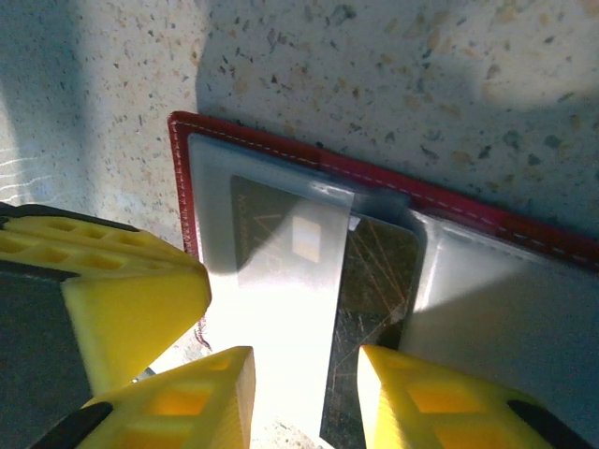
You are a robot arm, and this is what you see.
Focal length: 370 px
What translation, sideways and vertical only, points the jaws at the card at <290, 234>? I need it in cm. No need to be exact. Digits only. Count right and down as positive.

[0, -3]

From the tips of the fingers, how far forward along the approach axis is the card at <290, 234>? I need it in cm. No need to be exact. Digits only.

2

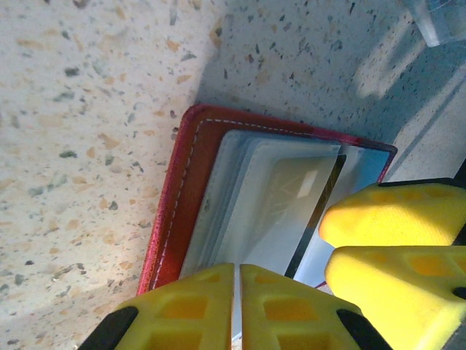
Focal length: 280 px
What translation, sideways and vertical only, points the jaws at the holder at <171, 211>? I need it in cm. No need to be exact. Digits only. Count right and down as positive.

[-2, -3]

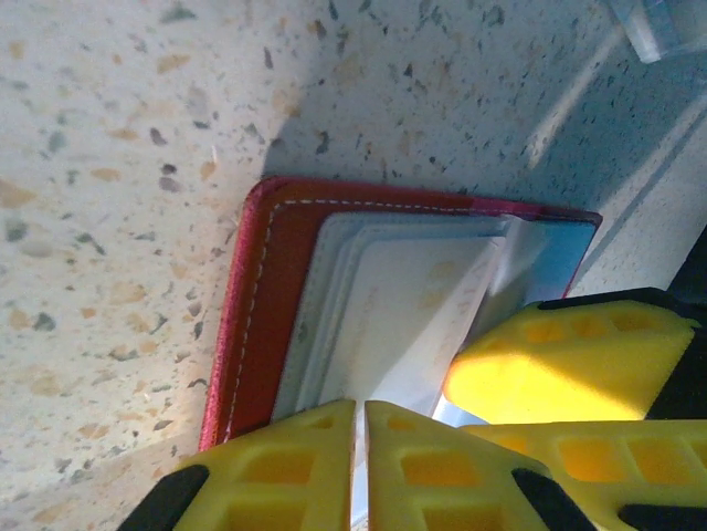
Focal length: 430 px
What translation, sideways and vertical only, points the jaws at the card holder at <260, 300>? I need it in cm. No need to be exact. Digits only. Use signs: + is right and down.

[-2, -4]

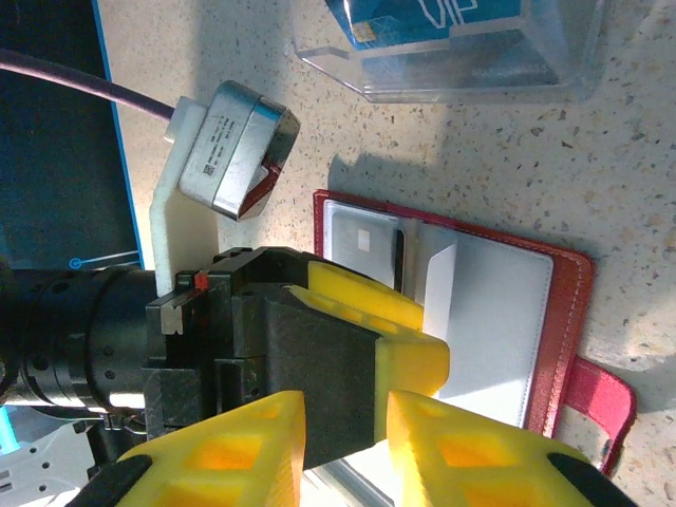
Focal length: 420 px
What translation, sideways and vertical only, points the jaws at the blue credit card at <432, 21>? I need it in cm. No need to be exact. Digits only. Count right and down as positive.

[3, -8]

